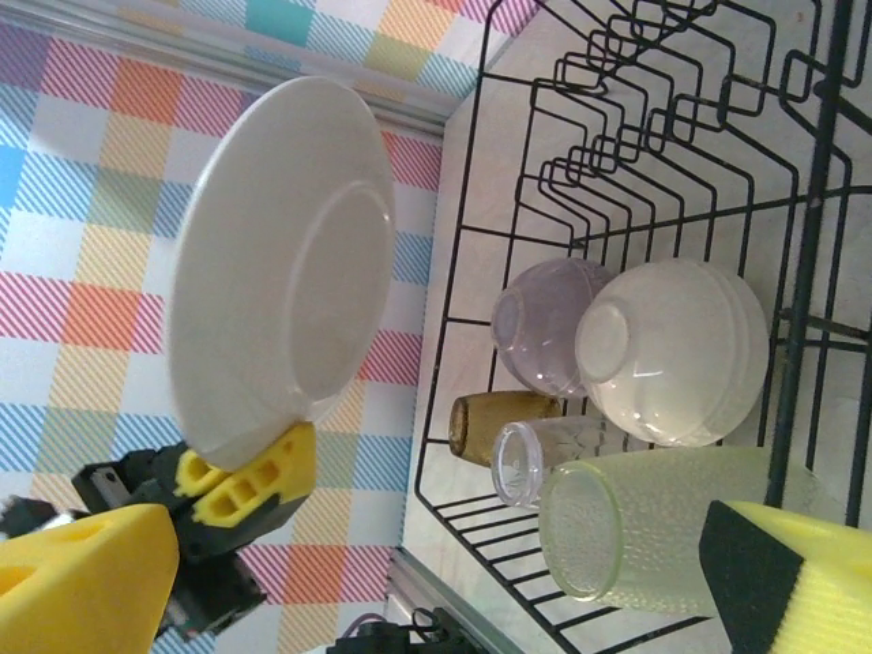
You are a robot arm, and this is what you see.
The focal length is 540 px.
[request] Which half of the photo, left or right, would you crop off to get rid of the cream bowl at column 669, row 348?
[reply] right
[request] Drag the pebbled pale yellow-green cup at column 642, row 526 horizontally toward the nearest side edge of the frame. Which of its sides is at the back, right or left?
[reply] left
